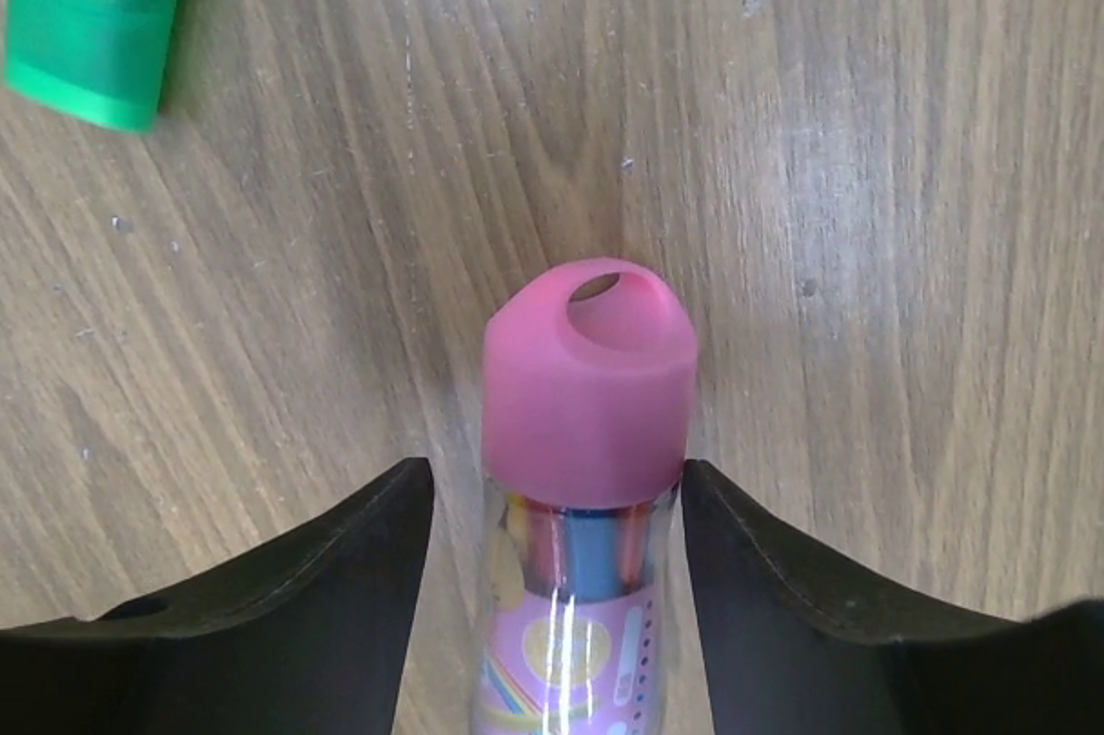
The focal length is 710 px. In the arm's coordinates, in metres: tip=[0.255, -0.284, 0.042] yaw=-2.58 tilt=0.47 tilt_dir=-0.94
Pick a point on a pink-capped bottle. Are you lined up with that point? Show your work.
Pink-capped bottle: pixel (587, 376)
Spot straight below the gripper: (555, 473)
Gap right in the picture ≈ 0.007 m
Gap up in the picture ≈ 0.026 m
Picture right, in the arm's axes = (cos(yaw), sin(yaw)) = (cos(-2.58), sin(-2.58)) = (-0.846, -0.533)
Picture up, in the arm's axes = (-sin(yaw), cos(yaw)) = (0.533, -0.846)
Move = gap right × picture right + gap up × picture up = 0.007 × (-0.846, -0.533) + 0.026 × (0.533, -0.846) = (0.008, -0.026) m
Target = tip + move = (0.255, -0.284) + (0.008, -0.026) = (0.263, -0.310) m
Length of the move = √(0.008² + (-0.026)²) = 0.027 m
Lined up (within 0.02 m)? 0.027 ≥ 0.02, so no
